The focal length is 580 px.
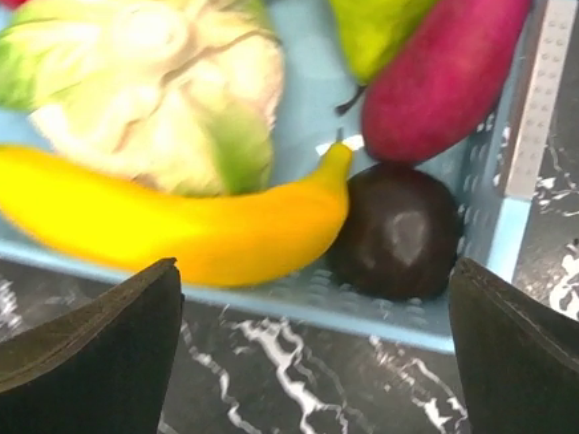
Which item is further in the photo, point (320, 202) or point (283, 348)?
point (283, 348)

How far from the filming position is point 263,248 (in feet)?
0.74

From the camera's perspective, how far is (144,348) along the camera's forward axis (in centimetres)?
12.0

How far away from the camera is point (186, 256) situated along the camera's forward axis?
0.22 meters

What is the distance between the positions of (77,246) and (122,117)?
0.05 m

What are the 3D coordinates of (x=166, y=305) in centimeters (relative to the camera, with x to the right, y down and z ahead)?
(-2.9, 2.1, 13.8)

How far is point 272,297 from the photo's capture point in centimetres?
23.8

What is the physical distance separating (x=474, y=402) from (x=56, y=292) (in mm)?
271

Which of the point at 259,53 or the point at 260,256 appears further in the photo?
the point at 259,53

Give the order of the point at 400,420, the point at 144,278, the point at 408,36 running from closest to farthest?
1. the point at 144,278
2. the point at 408,36
3. the point at 400,420

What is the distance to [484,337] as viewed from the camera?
4.58 inches

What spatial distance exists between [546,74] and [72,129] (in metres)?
0.19

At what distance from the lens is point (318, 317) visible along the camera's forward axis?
0.23 metres

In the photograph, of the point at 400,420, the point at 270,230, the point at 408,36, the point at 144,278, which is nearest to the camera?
the point at 144,278

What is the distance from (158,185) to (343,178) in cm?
8.0

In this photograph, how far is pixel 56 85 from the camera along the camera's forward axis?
23.3 cm

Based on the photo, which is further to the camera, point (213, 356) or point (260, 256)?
point (213, 356)

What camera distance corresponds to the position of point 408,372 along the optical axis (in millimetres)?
314

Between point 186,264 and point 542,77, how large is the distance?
153 millimetres

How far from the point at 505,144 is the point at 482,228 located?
1.43 inches

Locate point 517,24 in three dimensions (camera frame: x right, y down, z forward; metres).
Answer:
(0.090, -0.076, 0.221)

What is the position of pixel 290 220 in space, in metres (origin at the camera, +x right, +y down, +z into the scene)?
(0.001, 0.001, 0.229)

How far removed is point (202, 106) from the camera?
233 millimetres
